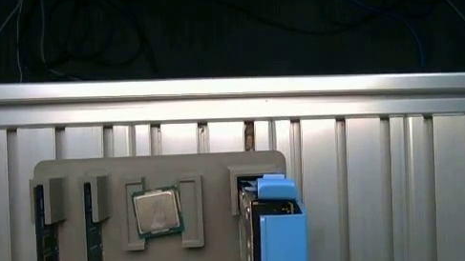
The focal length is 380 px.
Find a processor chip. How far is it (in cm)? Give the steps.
Location: (157, 206)
Edge pixels: (154, 189), (161, 234)
Span in the image = √((161 − 154)² + (234 − 189)²) = 46 px
Physical span ≈ 3.7 cm
Depth = focal length × physical span ÷ span in the image = 380 × 3.7 ÷ 46 = 30.6 cm
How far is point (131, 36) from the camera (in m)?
1.121
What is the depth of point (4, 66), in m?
1.113
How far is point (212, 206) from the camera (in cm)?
31.7
